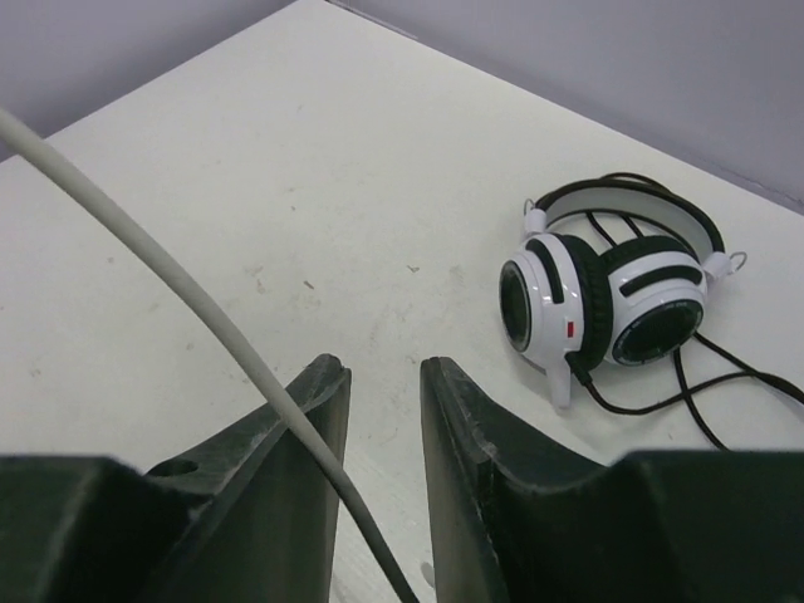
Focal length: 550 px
Panning which way, left or right, would be a mistake if you want the ear cup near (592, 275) centred in the shot?
left
Measuring the ear cup's sideways offset from the gripper along the camera's left-to-right axis, is it negative or positive?
positive
